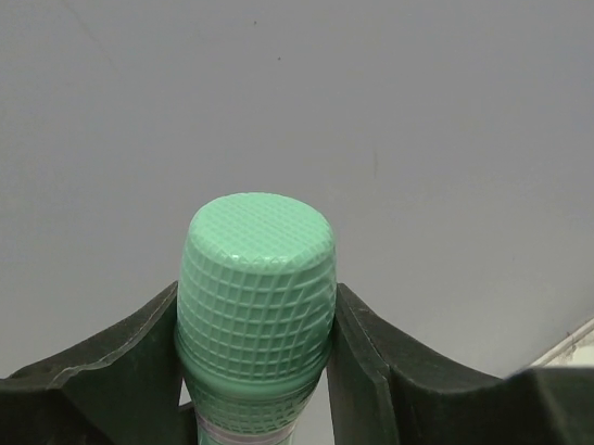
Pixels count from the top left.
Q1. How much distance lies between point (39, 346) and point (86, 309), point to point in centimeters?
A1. approx. 3.1 cm

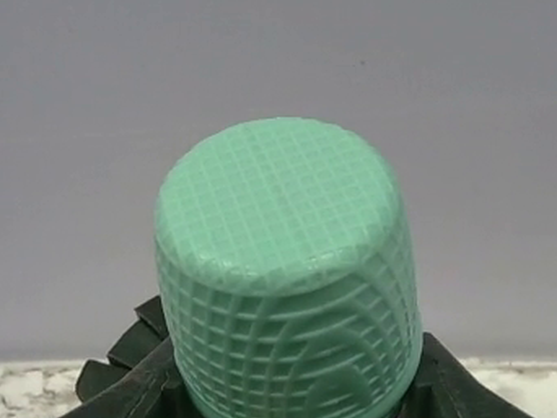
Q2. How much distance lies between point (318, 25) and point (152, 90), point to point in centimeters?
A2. approx. 11.3 cm

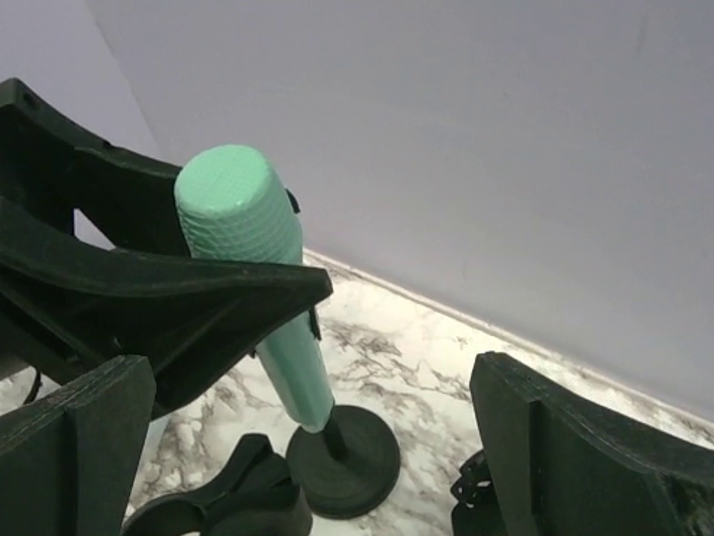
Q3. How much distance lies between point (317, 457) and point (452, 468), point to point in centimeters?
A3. approx. 12.5 cm

